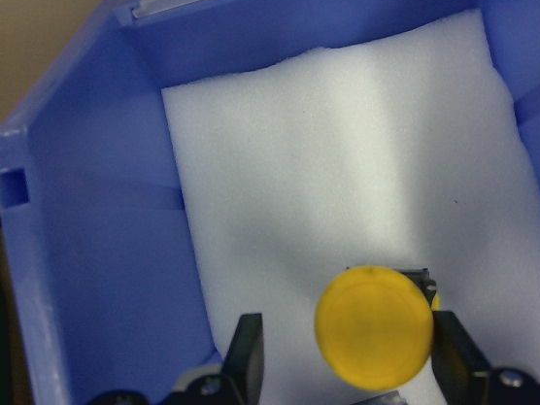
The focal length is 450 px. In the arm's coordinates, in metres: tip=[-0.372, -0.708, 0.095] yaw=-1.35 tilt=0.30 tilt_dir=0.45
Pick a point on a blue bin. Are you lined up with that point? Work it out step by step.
Blue bin: pixel (113, 317)
Spot straight below the gripper: (345, 334)
Gap right in the image ≈ -0.075 m
Gap up in the image ≈ 0.010 m
Image right, in the arm's axes = (cos(yaw), sin(yaw)) = (cos(-1.35), sin(-1.35)) = (0.219, -0.976)
Image up, in the arm's axes = (-sin(yaw), cos(yaw)) = (0.976, 0.219)
Move = gap right · image right + gap up · image up = -0.075 · (0.219, -0.976) + 0.010 · (0.976, 0.219) = (-0.007, 0.075) m
Target = tip + move = (-0.372, -0.708) + (-0.007, 0.075) = (-0.379, -0.633) m
Distance to move = √((-0.007)² + 0.075²) = 0.075 m
Lined up (within 0.02 m)? 0.075 ≥ 0.02, so no
